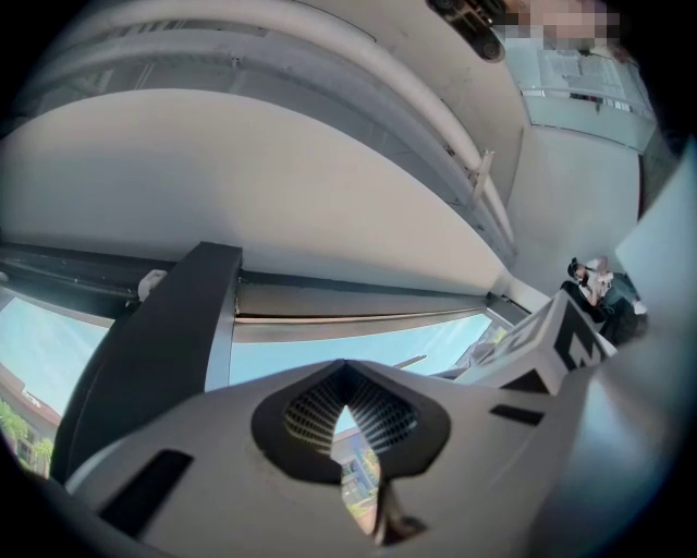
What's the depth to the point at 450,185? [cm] 68.8
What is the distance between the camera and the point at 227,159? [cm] 18.5
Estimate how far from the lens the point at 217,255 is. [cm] 21.0
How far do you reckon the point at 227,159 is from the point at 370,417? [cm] 34.6
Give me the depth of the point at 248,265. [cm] 28.4
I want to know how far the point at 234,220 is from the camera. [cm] 23.7
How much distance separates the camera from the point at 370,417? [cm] 7.9
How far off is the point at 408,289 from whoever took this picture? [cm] 54.0
